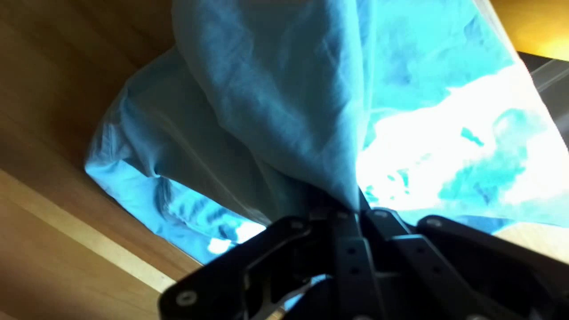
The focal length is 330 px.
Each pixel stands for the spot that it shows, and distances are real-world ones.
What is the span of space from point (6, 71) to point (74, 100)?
0.067 metres

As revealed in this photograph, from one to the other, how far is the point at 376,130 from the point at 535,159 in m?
0.172

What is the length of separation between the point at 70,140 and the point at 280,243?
35.9cm

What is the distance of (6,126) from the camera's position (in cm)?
35.5

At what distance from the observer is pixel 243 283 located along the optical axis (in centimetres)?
9.3

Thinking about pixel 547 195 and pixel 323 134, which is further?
pixel 547 195

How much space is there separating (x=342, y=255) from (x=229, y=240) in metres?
0.330

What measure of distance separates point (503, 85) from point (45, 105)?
1.587 feet

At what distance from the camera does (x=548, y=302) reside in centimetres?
8.8

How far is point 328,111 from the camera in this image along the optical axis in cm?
13.4

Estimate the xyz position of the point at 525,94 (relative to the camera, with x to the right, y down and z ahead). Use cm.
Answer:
(24.7, -7.0, 33.7)

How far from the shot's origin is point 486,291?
0.105 m

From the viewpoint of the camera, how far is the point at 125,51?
33.3cm

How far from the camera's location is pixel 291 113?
141mm

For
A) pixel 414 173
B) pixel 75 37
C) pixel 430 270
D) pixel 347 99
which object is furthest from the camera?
pixel 414 173

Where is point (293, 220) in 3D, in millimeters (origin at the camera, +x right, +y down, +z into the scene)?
(3, 22, 121)

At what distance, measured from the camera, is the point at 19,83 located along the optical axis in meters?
0.343

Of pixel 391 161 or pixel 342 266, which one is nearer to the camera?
pixel 342 266

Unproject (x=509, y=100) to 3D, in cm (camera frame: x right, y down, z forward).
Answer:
(23.4, -6.4, 34.1)

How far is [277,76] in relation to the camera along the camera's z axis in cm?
14.5

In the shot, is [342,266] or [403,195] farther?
[403,195]

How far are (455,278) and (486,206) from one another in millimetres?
352

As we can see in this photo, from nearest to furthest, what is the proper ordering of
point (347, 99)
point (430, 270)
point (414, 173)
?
point (430, 270)
point (347, 99)
point (414, 173)
